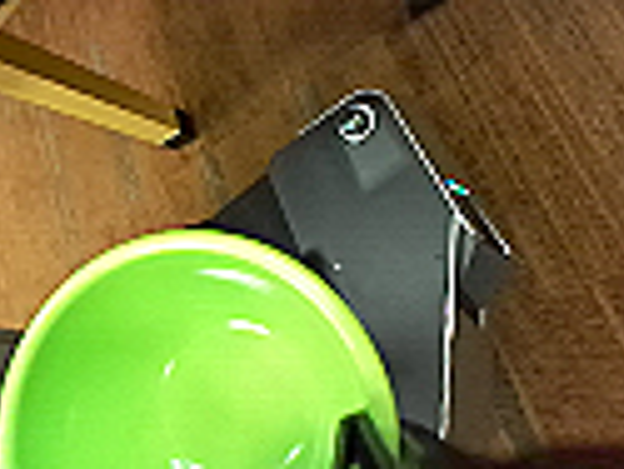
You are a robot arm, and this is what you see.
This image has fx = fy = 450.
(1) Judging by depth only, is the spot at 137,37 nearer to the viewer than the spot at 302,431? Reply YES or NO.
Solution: NO
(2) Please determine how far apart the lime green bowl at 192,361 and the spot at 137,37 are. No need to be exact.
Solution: About 139 centimeters
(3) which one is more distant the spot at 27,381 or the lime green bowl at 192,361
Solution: The lime green bowl at 192,361
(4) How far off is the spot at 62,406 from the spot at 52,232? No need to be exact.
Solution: About 152 centimeters
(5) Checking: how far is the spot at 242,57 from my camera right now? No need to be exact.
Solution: About 112 centimeters
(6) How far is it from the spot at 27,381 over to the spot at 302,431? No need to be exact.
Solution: About 10 centimeters
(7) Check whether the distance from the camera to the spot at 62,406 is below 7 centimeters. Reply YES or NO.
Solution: NO
